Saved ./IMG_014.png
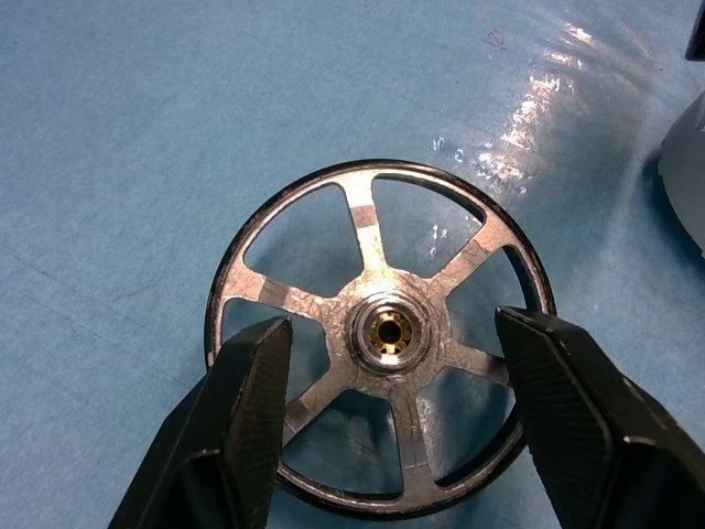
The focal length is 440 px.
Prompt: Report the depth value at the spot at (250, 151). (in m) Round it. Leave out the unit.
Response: 0.16

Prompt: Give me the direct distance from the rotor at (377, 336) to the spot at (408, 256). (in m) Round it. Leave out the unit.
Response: 0.05

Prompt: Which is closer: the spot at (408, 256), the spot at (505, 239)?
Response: spot at (505, 239)

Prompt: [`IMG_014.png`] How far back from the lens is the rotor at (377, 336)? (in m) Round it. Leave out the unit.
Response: 0.10

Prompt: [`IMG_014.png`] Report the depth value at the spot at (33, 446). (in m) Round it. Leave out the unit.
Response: 0.12

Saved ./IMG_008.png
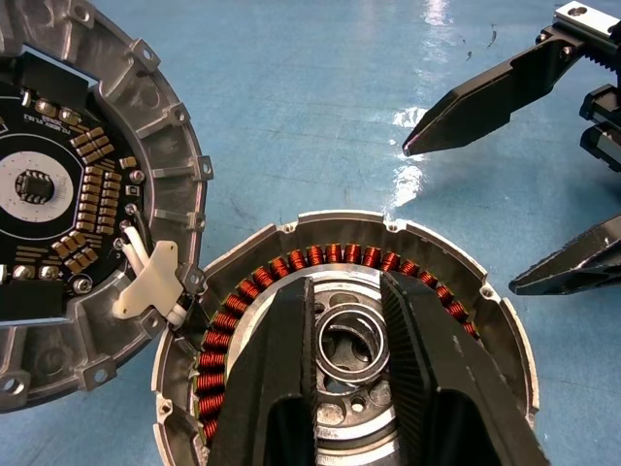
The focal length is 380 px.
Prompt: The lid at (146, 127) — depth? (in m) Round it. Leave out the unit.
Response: 0.10

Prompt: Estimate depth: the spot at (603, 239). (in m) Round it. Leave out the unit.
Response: 0.11

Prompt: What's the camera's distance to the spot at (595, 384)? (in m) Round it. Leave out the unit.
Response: 0.12

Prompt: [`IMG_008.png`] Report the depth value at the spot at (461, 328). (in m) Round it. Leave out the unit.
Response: 0.08

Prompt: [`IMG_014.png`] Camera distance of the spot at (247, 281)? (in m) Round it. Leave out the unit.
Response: 0.11

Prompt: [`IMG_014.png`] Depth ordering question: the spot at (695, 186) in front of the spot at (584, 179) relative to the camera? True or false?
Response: True.

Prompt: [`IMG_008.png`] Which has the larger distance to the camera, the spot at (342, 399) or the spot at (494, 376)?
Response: spot at (342, 399)

